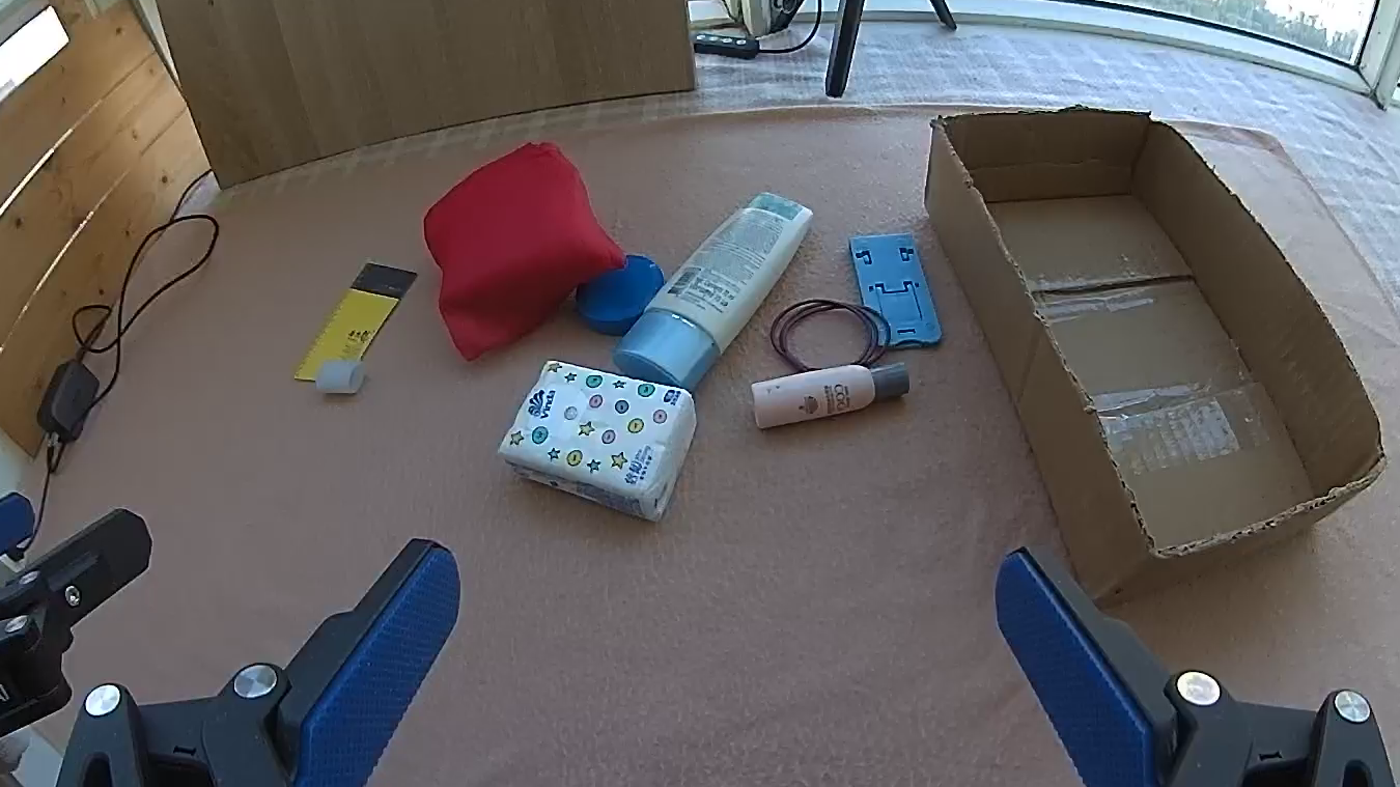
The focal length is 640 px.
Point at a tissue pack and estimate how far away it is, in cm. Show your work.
Location: (600, 437)
Opposite edges: (578, 495), (620, 375)
Span in pixels = √((620 − 578)² + (495 − 375)²) = 127 px
Physical span ≈ 5.6 cm
Distance = focal length × physical span / span in pixels = 640 × 5.6 / 127 = 28.2 cm
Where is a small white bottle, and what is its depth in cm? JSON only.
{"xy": [827, 395], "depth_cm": 27.9}
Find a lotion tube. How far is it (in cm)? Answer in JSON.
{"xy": [718, 286], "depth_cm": 31.1}
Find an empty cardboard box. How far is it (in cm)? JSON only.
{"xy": [1153, 473], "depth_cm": 24.5}
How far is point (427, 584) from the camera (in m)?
0.092
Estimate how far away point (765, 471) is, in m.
0.278
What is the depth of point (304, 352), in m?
0.359
